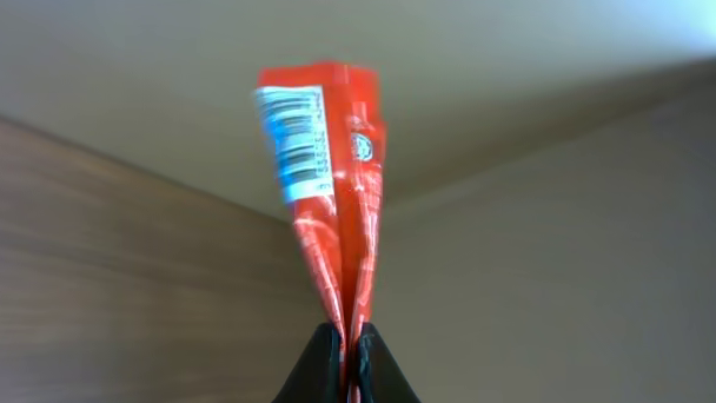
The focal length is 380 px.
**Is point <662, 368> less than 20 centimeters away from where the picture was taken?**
no

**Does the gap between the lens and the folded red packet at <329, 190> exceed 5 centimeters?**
yes

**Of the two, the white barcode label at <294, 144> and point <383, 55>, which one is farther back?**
Point <383, 55> lies farther out.

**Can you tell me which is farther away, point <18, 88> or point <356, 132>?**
It's point <18, 88>.

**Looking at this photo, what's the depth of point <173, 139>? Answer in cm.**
Depth: 38.2 centimeters.

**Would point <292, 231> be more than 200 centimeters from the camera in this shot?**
no

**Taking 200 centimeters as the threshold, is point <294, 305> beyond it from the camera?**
no

